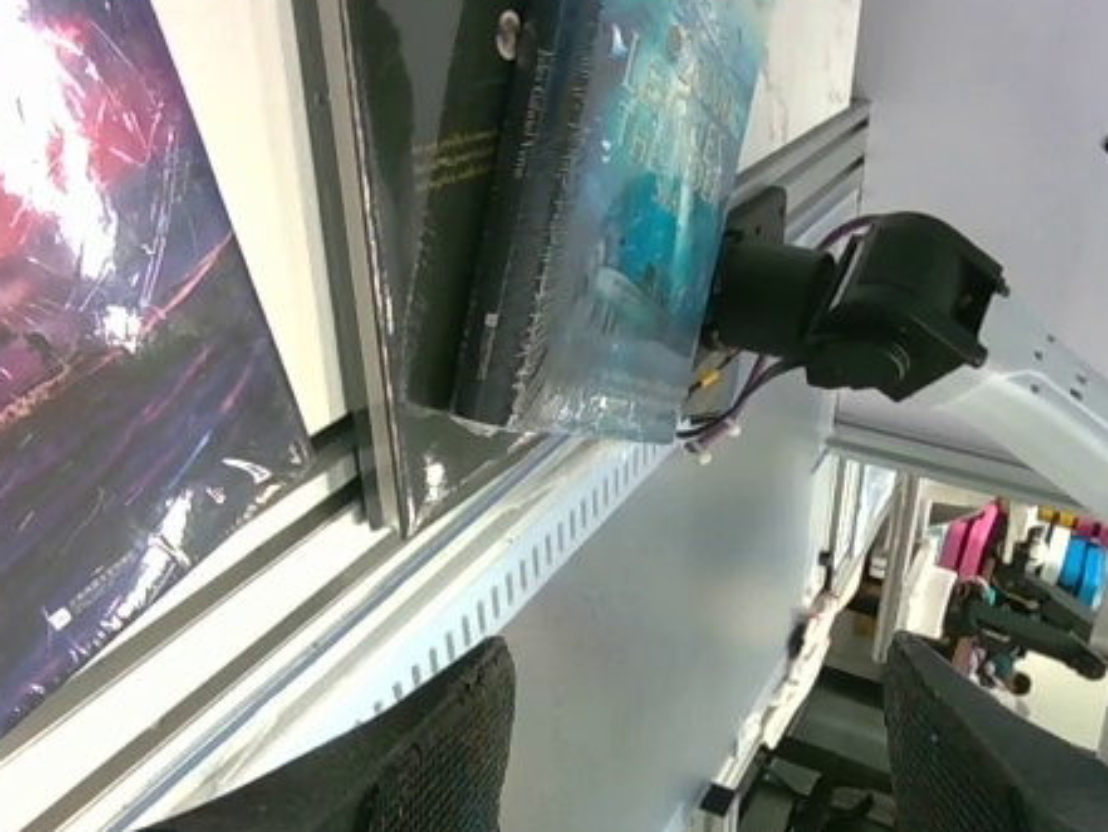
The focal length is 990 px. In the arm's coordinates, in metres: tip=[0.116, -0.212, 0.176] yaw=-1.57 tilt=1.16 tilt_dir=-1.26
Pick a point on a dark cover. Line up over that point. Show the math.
Dark cover: at (94, 416)
Where the gripper would land: (24, 432)
Error right in the picture ≈ 0.015 m
Error up in the picture ≈ -0.004 m
Picture right, in the arm's axes = (cos(yaw), sin(yaw)) = (cos(-1.57), sin(-1.57)) = (0.001, -1.000)
Picture up, in the arm's axes = (-sin(yaw), cos(yaw)) = (1.000, 0.001)
Move = error right × picture right + error up × picture up = 0.015 × (0.001, -1.000) + (-0.004) × (1.000, 0.001) = (-0.004, -0.015) m
Goal = tip + move = (0.116, -0.212) + (-0.004, -0.015) = (0.112, -0.227) m
Distance to move = √((-0.004)² + (-0.015)²) = 0.016 m
Already lined up (within 0.02 m)? 0.016 < 0.02, so yes
